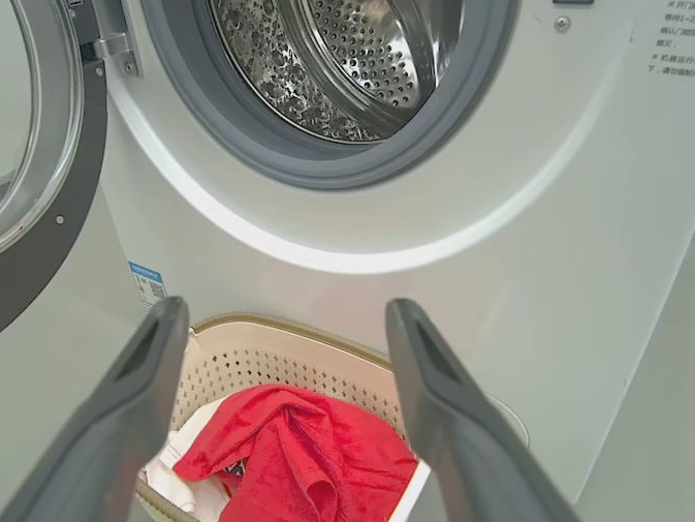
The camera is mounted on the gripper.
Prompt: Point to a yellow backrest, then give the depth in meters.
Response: no yellow backrest in this image

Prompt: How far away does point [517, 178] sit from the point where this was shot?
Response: about 0.400 meters

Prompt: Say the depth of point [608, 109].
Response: about 0.341 meters

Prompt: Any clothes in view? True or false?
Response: true

